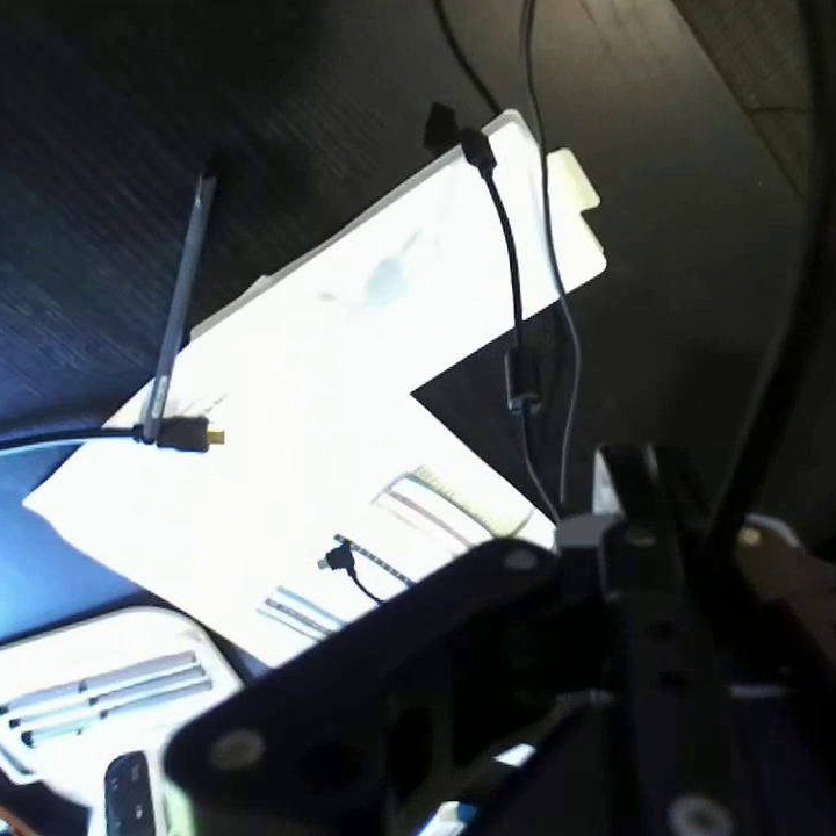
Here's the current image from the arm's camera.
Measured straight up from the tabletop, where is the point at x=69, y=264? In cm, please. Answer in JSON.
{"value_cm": 0.0}
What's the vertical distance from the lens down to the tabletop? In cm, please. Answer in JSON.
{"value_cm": 43.0}
